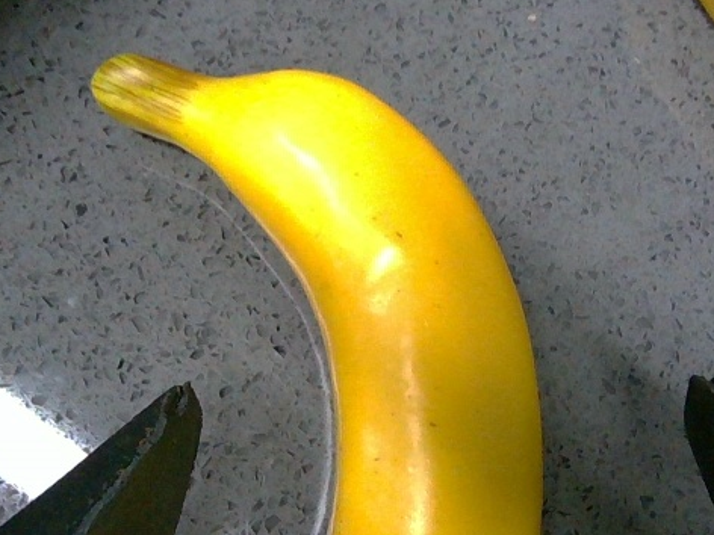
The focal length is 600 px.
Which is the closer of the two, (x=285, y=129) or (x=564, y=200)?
(x=285, y=129)

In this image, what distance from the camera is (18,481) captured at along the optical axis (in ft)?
0.40

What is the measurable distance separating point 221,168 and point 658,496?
12.0cm

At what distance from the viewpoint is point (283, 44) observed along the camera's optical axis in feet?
0.51

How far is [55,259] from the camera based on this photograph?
134mm

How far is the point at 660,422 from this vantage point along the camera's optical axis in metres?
0.14

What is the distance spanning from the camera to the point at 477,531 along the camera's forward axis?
9.5 centimetres

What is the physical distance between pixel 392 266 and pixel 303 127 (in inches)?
1.29

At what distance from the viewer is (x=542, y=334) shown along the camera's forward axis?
0.14 metres

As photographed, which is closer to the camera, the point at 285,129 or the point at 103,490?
the point at 103,490

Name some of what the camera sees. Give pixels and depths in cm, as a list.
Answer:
- banana (406, 343): 10.2 cm

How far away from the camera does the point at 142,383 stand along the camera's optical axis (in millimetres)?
129

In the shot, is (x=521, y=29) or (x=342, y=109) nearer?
(x=342, y=109)

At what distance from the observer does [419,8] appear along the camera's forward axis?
0.530 feet

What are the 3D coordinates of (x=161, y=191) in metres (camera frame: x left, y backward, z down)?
(0.045, -0.140, -0.018)

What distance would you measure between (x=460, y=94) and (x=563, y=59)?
0.105 ft

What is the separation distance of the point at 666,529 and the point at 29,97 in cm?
17.7

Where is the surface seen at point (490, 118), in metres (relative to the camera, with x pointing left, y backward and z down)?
(-0.035, -0.155, -0.039)
